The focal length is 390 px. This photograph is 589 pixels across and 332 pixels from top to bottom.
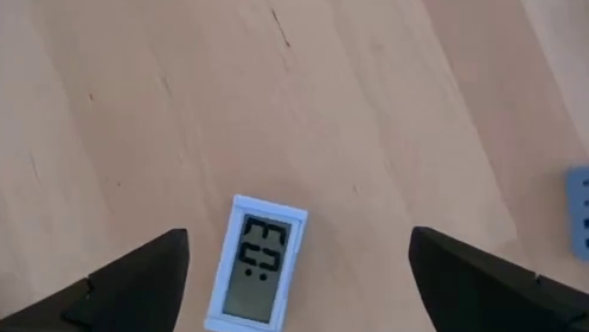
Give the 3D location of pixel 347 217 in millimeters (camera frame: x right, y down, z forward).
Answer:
(26, 25, 191)

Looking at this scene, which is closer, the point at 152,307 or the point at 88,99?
the point at 152,307

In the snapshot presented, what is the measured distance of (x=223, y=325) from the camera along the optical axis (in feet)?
0.548

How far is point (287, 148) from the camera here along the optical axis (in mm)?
193

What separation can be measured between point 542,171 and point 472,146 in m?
0.037

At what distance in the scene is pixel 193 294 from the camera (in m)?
0.182

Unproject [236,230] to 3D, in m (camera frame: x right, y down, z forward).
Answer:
(-0.027, 0.030, 0.174)

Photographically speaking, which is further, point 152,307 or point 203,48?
point 203,48

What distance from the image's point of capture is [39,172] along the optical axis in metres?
0.183

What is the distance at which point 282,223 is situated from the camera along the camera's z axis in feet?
0.582

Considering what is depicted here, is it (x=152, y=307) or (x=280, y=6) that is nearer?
(x=152, y=307)

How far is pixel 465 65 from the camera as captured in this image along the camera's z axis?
0.668 feet

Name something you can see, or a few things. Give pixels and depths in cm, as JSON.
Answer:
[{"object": "dark display", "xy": [254, 268], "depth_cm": 17.5}]

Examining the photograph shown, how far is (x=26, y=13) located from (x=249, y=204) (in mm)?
152

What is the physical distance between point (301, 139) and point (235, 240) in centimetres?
5.9

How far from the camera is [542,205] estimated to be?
199mm

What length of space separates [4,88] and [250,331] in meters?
0.172

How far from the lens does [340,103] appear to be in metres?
0.197
